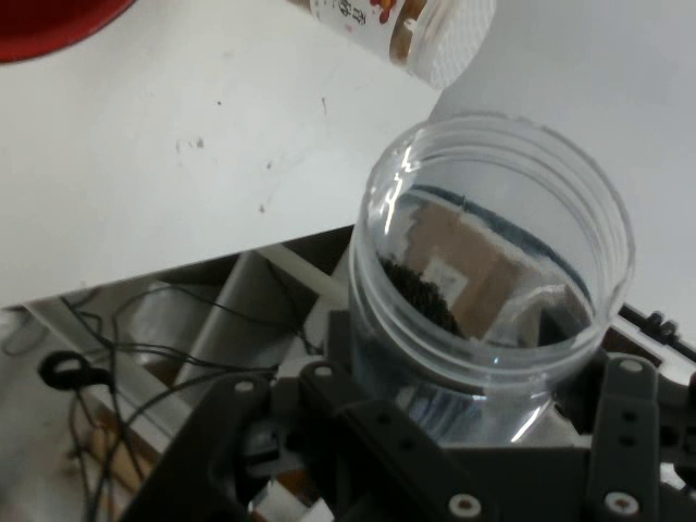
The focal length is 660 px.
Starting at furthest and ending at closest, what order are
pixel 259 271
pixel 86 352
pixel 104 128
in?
pixel 259 271 → pixel 86 352 → pixel 104 128

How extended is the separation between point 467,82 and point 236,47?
0.715m

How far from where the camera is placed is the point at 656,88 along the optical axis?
901mm

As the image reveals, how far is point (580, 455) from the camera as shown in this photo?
0.379 ft

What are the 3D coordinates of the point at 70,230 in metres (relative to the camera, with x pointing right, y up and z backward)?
(-0.159, 0.017, -0.378)

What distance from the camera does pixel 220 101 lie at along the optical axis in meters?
0.422

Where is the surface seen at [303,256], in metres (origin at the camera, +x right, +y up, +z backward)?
(-0.091, 0.008, -1.336)

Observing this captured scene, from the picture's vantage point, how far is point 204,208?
18.90 inches

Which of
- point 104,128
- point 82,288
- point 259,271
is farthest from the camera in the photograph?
point 259,271

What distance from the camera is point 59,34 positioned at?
0.227m

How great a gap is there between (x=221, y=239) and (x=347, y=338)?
1.240ft

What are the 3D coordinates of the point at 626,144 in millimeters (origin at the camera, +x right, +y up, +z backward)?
(399, 167, -952)

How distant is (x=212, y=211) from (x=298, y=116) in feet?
0.332

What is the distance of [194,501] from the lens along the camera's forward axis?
10.0 centimetres

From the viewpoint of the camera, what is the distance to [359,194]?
28.40 inches

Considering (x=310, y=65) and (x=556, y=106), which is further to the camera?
(x=556, y=106)

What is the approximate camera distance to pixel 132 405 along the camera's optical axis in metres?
0.823

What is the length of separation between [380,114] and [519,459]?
55.7 cm

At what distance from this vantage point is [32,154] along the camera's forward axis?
0.326 metres

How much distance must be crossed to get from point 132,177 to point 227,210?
0.392 feet

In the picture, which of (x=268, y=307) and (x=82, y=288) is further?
(x=268, y=307)

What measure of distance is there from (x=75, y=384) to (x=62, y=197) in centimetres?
40.8

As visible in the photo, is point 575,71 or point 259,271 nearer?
point 575,71
